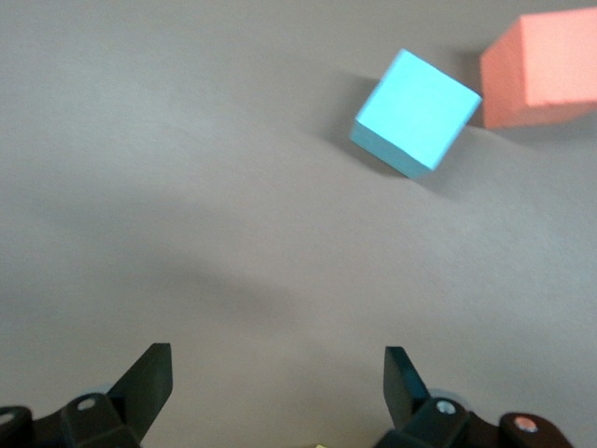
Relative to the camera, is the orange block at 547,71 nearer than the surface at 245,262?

Yes.

